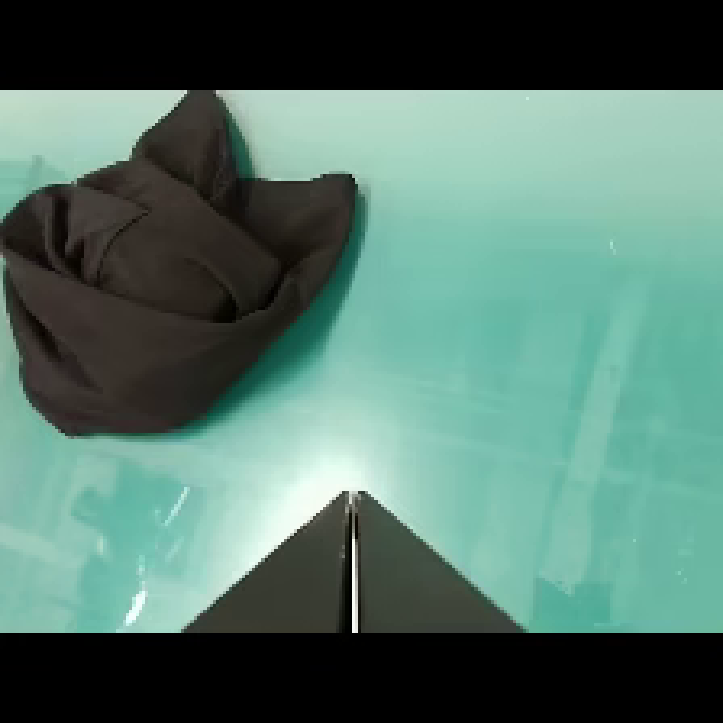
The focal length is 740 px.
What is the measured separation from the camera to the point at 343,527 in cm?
14.4

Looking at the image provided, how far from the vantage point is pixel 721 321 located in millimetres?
420

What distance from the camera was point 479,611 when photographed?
109 millimetres

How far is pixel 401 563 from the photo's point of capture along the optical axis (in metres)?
0.125

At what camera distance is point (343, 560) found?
136 mm

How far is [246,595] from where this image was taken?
0.115 meters

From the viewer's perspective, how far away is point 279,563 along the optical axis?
0.405 ft

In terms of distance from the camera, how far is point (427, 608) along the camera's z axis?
0.355 feet
